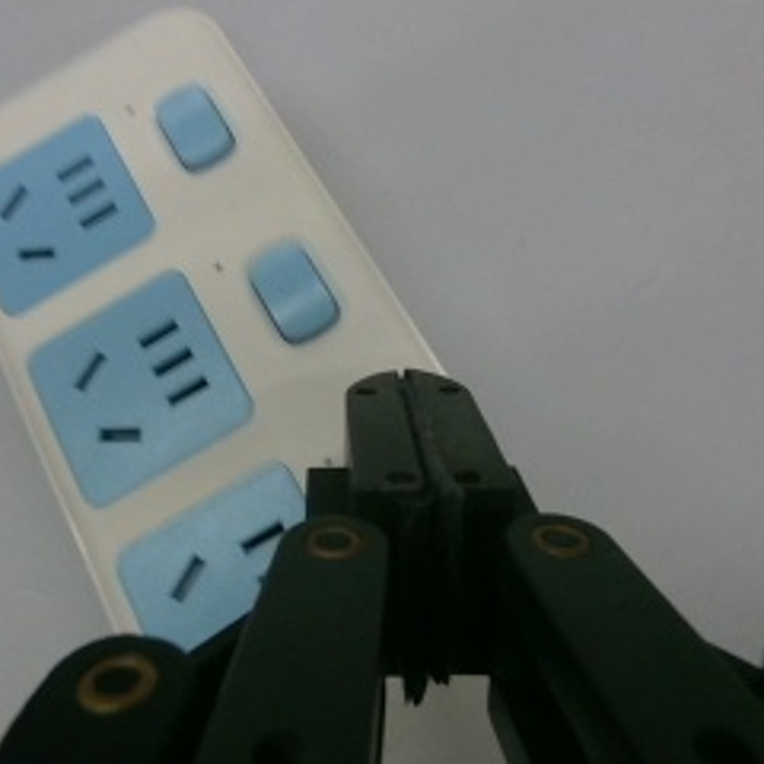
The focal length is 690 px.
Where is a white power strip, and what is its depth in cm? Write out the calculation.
Position in the image: (151, 300)
Endpoints: (27, 419), (341, 217)
Span in pixels = sqrt((341 - 27)^2 + (419 - 217)^2) = 373 px
Actual span ≈ 6.9 cm
Distance = focal length * actual span / span in pixels = 690 * 6.9 / 373 = 12.8 cm
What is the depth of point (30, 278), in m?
0.135
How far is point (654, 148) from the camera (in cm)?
15.6
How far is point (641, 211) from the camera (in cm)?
15.3
